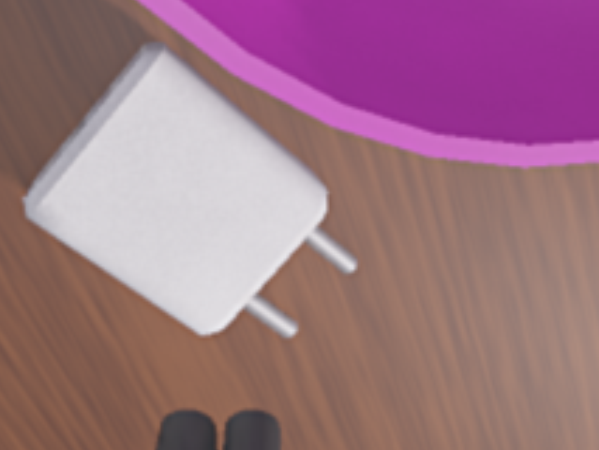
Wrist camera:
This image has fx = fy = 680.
Point (327, 54) is at a depth of 9.9 centimeters.
The plug at (184, 195) is at a depth of 12.0 centimeters.
Between point (389, 139) and point (572, 223), the lens is nearest to point (389, 139).
Point (327, 54) and the plug at (184, 195) sit about 3.7 centimeters from each other.
The direct distance between point (389, 139) and point (572, 223) works out to 9.4 centimeters.
